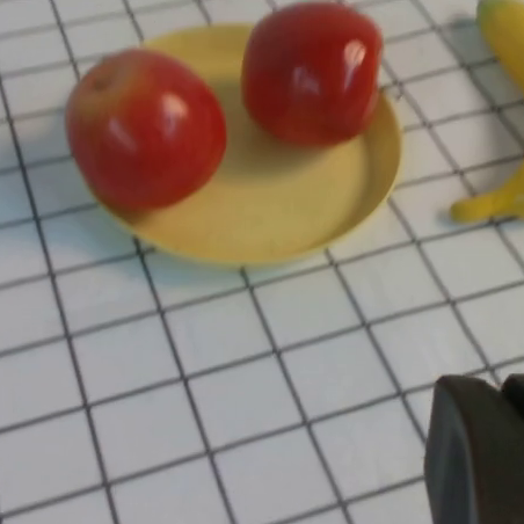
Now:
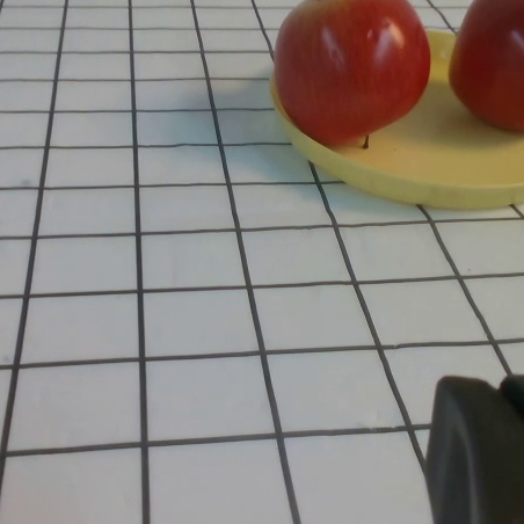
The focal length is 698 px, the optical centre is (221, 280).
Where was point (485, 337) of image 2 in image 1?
[300, 419]
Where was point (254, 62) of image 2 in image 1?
[57, 83]
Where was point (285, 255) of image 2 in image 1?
[117, 358]
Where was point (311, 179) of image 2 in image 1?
[133, 250]
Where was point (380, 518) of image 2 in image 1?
out of view
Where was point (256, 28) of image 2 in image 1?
[53, 25]
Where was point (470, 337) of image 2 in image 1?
[287, 422]
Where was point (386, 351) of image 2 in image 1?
[216, 456]
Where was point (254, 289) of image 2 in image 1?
[92, 407]
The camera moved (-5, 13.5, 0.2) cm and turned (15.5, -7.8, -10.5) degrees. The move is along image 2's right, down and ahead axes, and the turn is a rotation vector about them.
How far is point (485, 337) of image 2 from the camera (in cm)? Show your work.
Match in image 1: (300, 419)
Lens distortion: small
Corrected for the turn = (300, 419) rotated by (-15.5, 7.8, 10.5) degrees = (362, 661)
Disparity in y = 661 - 337 = 324 px
Pixels from centre = 661 - 280 = 381 px
Depth = (focal length · move down - pixels from centre · move ahead) / disparity = (698 · 13.5 - 381 · 0.2) / 324 = (9423 - 76.2) / 324 = 9346.8 / 324 = 28.8 cm
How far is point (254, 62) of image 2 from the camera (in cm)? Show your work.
Match in image 1: (57, 83)
Lens distortion: small
Corrected for the turn = (57, 83) rotated by (-15.5, 7.8, 10.5) degrees = (179, 262)
Disparity in y = 262 - 62 = 200 px
Pixels from centre = 262 - 280 = -18 px
Depth = (focal length · move down - pixels from centre · move ahead) / disparity = (698 · 13.5 - (-18) · 0.2) / 200 = (9423 - (-3.6)) / 200 = 9426.6 / 200 = 47.1 cm
